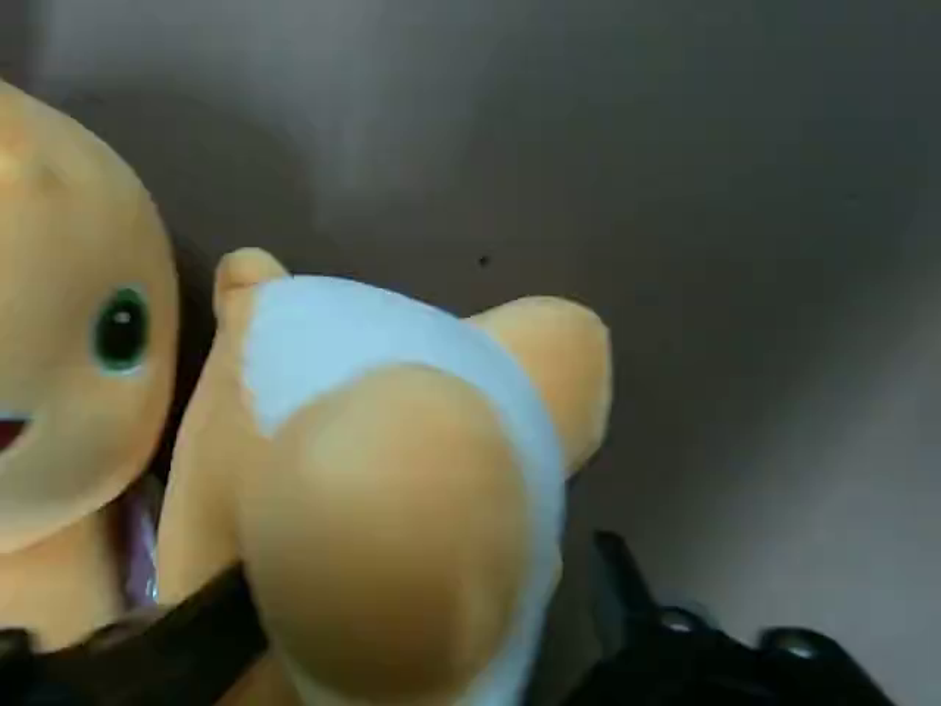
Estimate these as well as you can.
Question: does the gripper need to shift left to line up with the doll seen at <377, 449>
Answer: Yes

